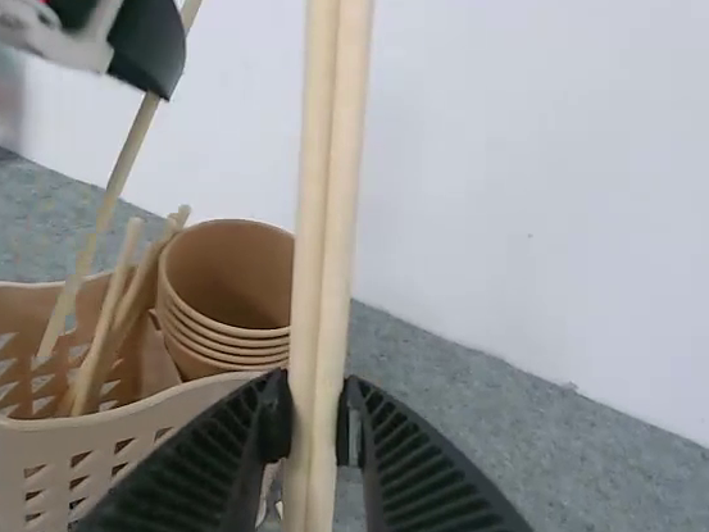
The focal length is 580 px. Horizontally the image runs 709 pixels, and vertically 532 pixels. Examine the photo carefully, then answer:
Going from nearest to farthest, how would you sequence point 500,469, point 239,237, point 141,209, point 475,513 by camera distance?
1. point 475,513
2. point 239,237
3. point 500,469
4. point 141,209

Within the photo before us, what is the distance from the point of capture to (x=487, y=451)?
42.6cm

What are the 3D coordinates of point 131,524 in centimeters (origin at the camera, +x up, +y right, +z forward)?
(-3.6, -3.1, 8.0)

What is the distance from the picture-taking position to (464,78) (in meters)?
0.44

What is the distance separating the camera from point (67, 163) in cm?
56.3

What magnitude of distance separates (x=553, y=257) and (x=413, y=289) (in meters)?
0.12

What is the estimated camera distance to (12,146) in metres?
0.57

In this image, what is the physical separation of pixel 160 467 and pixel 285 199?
0.45 m

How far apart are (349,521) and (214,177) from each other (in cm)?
32.2

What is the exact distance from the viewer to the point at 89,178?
56.6 cm

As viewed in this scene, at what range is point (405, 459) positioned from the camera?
0.10 meters

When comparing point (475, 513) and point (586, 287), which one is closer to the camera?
point (475, 513)

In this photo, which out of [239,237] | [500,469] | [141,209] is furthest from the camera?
[141,209]

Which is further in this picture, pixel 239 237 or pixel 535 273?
pixel 535 273

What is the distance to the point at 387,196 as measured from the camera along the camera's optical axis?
50.3cm

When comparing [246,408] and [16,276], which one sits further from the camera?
[16,276]

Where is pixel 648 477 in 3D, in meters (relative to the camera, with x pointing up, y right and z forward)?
(-0.160, 0.222, 0.447)

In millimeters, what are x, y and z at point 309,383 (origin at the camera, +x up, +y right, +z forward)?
(-25, -10, 123)

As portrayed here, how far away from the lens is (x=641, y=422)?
1.620ft

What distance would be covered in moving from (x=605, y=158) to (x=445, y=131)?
0.12 m

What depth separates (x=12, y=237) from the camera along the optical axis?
1.592 ft

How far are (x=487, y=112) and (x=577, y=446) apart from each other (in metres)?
0.27

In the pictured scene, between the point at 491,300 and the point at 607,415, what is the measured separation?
13.1cm
